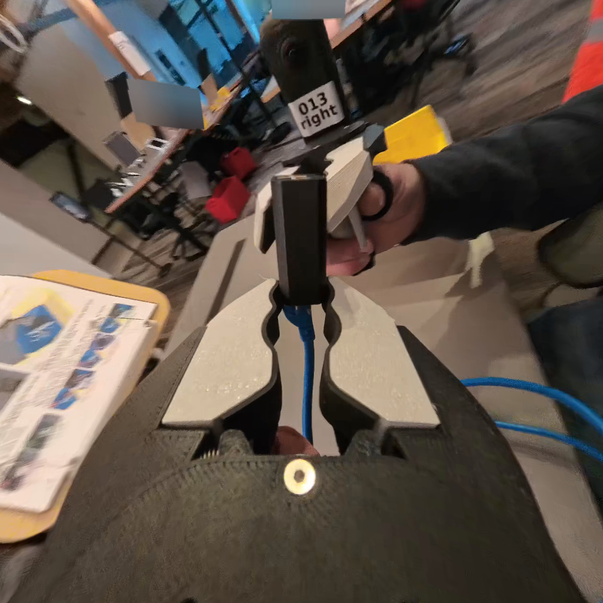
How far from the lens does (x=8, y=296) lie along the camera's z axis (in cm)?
40.2

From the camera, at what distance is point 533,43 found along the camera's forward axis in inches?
64.67

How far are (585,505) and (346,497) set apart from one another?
291 mm

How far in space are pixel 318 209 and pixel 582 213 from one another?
0.313 m

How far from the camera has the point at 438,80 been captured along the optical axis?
205.5 centimetres

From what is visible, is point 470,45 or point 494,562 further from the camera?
point 470,45

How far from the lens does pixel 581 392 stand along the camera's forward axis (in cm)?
24.8

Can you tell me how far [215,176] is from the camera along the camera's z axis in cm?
321.7

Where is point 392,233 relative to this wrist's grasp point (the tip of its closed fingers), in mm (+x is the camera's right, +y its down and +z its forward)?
(85, -53, 94)

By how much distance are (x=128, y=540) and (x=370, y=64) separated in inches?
122.03

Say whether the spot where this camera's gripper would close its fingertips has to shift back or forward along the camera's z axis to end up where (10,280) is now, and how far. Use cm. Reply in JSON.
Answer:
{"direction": "forward", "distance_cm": 27.5}

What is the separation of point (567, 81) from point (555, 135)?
1882 mm

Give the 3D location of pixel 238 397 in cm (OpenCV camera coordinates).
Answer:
(-1.7, 2.6, 6.8)

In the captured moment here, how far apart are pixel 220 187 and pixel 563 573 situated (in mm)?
3305

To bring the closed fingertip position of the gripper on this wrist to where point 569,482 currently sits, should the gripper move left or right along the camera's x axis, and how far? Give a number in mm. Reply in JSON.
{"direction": "right", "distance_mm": 221}

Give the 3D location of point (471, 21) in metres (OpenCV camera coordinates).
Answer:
(1.518, -2.506, 2.262)

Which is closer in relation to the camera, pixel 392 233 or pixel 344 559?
pixel 344 559

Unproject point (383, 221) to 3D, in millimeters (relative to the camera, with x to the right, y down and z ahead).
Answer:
(72, -70, 222)

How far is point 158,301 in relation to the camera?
45.0 centimetres

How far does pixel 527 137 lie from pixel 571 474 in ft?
0.967

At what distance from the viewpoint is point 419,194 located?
0.226 meters

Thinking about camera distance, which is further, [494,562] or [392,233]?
[392,233]

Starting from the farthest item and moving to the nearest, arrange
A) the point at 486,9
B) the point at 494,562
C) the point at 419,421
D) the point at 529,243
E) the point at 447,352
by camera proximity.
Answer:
the point at 486,9, the point at 529,243, the point at 447,352, the point at 419,421, the point at 494,562

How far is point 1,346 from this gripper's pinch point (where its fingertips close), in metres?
0.489

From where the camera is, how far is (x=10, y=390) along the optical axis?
0.339 metres

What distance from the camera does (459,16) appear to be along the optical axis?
2418 mm

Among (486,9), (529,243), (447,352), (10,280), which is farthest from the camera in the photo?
(486,9)
